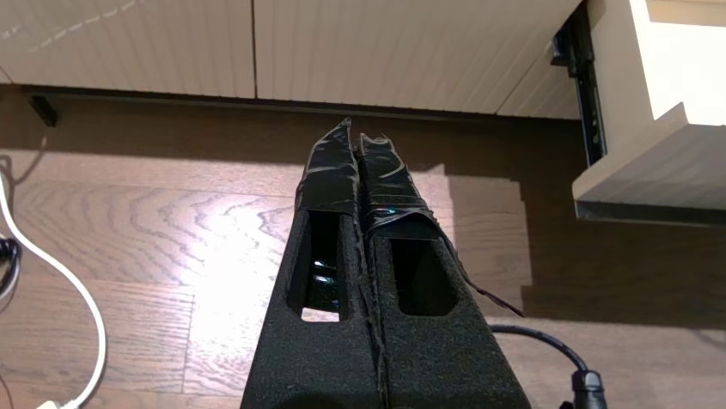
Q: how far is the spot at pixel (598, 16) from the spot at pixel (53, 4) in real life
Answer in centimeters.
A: 52 cm
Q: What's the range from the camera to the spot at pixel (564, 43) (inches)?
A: 23 in
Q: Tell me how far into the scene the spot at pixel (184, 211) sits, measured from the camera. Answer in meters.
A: 0.76 m
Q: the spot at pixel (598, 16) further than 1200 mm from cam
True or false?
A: false
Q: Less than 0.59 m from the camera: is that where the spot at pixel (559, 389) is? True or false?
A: false
